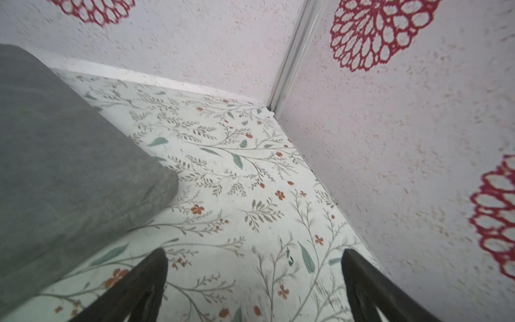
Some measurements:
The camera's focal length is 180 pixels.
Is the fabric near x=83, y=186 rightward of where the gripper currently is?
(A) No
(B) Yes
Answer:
(A) No
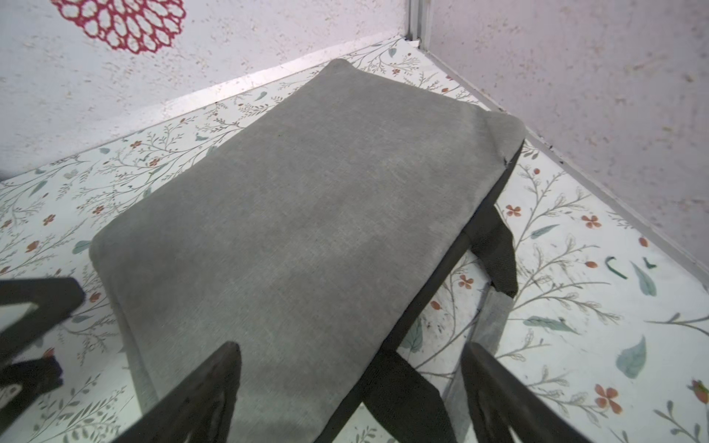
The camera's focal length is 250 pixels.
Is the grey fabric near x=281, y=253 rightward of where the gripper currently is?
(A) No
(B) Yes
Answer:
(A) No
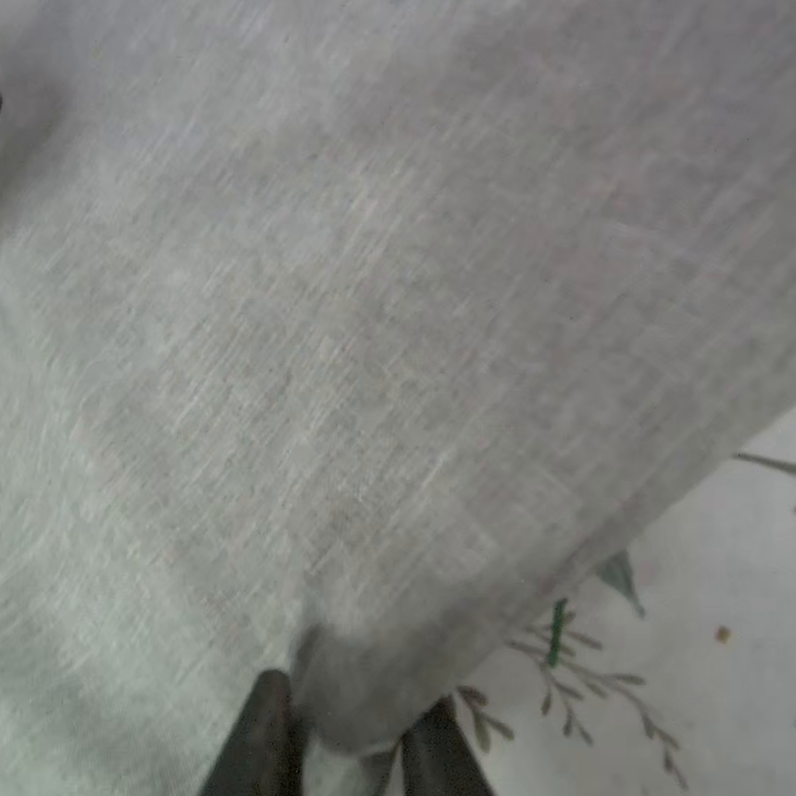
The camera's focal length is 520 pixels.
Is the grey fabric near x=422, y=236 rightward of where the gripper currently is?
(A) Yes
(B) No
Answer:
(A) Yes
